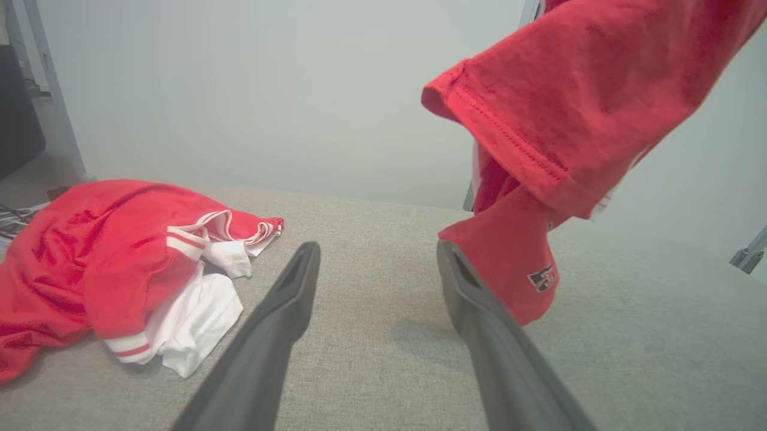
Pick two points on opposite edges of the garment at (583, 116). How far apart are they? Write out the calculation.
Physical size ≈ 9.0 cm
Edge pixels: (490, 47), (641, 160)
Apparent size = sqrt((641 - 490)^2 + (160 - 47)^2) = 189 px
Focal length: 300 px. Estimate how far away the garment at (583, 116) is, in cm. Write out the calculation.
Depth = focal length * physical size / apparent size = 300 * 9.0 / 189 = 14.3 cm
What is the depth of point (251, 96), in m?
0.612
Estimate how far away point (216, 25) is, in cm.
54.5
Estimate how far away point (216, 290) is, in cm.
23.1
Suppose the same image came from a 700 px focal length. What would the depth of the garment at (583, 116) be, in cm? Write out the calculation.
Depth = focal length * physical size / apparent size = 700 * 9.0 / 189 = 33.3 cm
